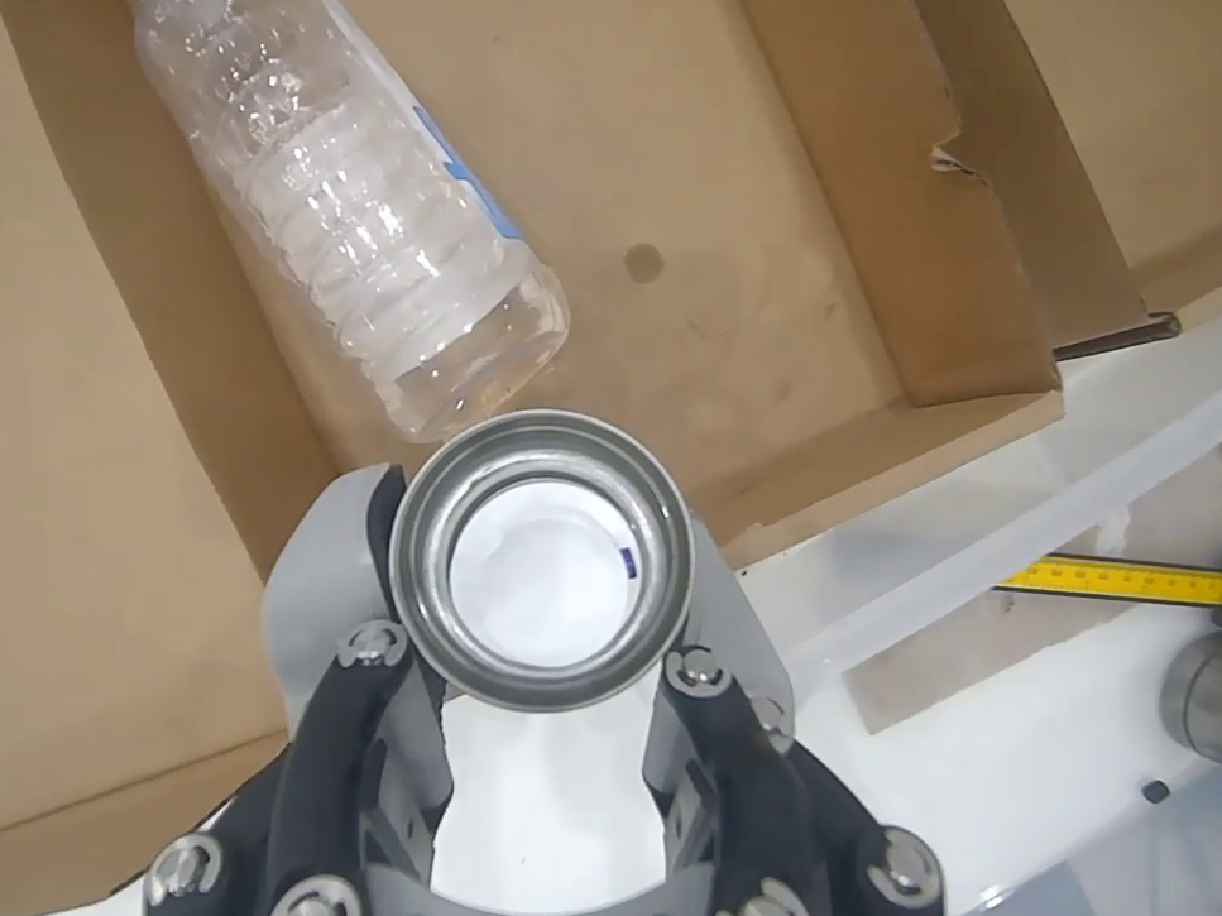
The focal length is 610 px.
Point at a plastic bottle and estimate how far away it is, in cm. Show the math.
Position in the image: (334, 168)
Opposite edges: (236, 215), (403, 86)
Apparent size = sqrt((403 - 236)**2 + (215 - 86)**2) = 211 px
Real size ~ 6.0 cm
Depth = focal length * real size / apparent size = 610 * 6.0 / 211 = 17.3 cm
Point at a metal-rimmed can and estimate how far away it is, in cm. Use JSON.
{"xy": [541, 576], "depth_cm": 10.3}
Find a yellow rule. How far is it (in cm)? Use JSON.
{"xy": [1115, 576], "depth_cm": 21.7}
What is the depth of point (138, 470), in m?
0.162
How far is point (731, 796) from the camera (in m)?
0.075
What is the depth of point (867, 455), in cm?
17.9
